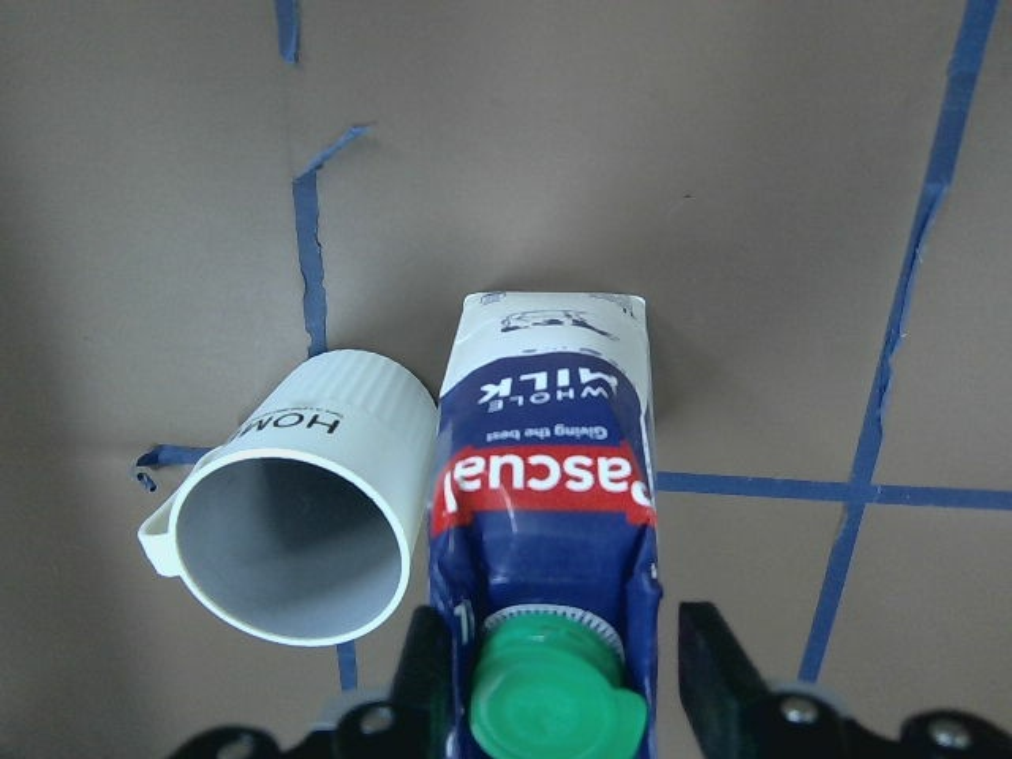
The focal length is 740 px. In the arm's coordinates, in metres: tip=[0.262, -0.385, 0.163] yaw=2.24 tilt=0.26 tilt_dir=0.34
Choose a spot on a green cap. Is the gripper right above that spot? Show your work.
Green cap: at (549, 699)
Going straight down, the gripper lands at: (563, 644)
Gap right in the picture ≈ -0.002 m
Gap up in the picture ≈ 0.009 m (measured parallel to the ground, though from here the point appears below the landing spot)
Picture right, in the arm's axes = (cos(yaw), sin(yaw)) = (cos(2.24), sin(2.24)) = (-0.620, 0.784)
Picture up, in the arm's axes = (-sin(yaw), cos(yaw)) = (-0.784, -0.620)
Move = gap right × picture right + gap up × picture up = -0.002 × (-0.620, 0.784) + 0.009 × (-0.784, -0.620) = (-0.006, -0.007) m
Goal = tip + move = (0.262, -0.385) + (-0.006, -0.007) = (0.256, -0.392) m
Length of the move = √((-0.006)² + (-0.007)²) = 0.009 m
Lined up (within 0.02 m)? 0.009 < 0.02, so yes
